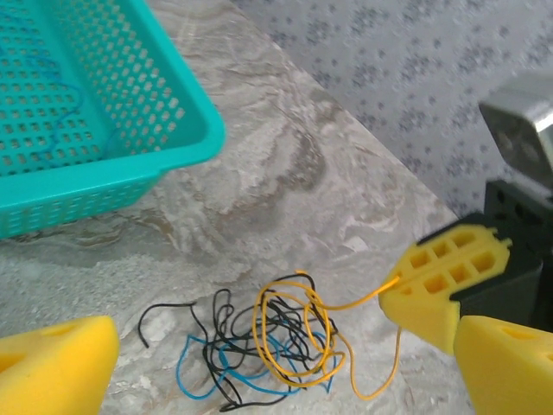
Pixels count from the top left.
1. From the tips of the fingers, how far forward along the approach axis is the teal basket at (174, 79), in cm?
19.1cm
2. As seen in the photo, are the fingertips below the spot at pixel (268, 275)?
yes
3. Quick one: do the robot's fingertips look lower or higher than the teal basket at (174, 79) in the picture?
lower
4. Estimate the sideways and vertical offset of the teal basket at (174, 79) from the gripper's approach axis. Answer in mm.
left by 81mm; up by 51mm
